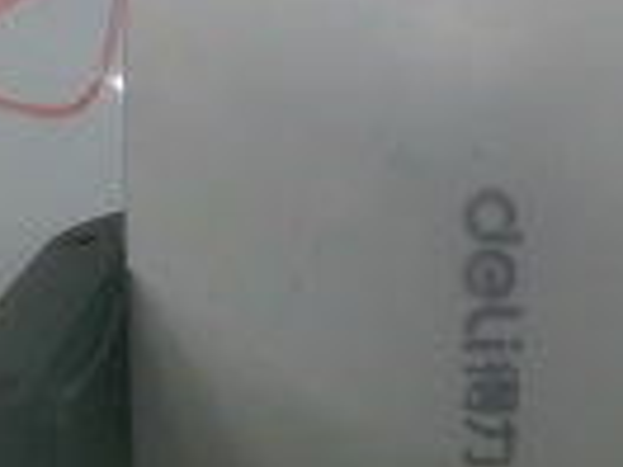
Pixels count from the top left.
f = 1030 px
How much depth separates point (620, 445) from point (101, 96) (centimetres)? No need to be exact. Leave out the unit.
9
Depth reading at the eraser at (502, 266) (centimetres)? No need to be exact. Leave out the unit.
8
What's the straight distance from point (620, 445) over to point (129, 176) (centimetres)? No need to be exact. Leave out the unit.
4
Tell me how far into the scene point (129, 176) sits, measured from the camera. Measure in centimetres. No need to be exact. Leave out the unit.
8
